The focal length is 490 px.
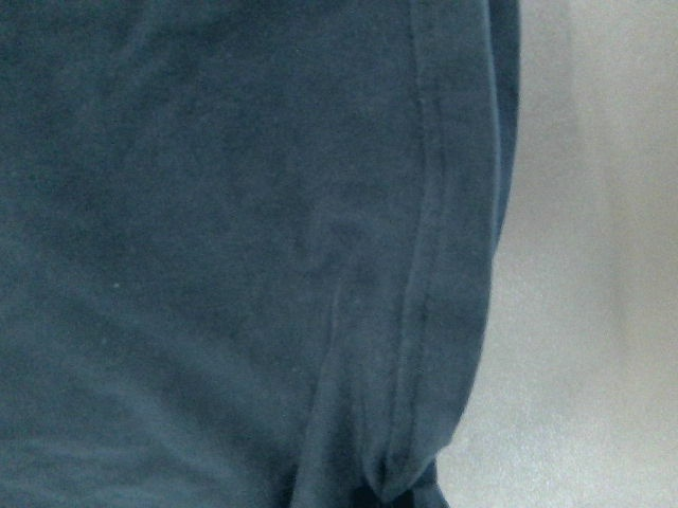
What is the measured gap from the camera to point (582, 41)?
0.15 m

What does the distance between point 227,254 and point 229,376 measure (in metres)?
0.04

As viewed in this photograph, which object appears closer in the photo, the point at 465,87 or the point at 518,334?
the point at 465,87

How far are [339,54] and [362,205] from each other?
4.6 centimetres

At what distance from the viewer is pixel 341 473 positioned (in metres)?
0.14

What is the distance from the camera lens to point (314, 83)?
0.494 feet

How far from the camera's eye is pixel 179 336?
0.16 metres

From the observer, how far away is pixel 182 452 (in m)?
0.17

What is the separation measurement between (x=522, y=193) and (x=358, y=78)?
0.07 m

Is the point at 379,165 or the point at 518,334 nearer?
the point at 379,165

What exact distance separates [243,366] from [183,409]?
25 millimetres

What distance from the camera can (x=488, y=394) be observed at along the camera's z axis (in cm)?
17.6

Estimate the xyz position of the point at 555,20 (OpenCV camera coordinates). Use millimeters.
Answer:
(67, -73, 153)

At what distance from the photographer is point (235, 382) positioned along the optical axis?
0.16 metres

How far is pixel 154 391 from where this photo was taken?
0.541 feet

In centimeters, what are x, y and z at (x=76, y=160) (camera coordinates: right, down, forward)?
(-8.6, -3.0, 15.9)

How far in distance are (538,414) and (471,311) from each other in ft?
0.20

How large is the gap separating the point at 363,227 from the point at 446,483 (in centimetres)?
10.5

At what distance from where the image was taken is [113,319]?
163 millimetres

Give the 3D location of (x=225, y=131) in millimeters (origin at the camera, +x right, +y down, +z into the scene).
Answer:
(-37, -38, 156)
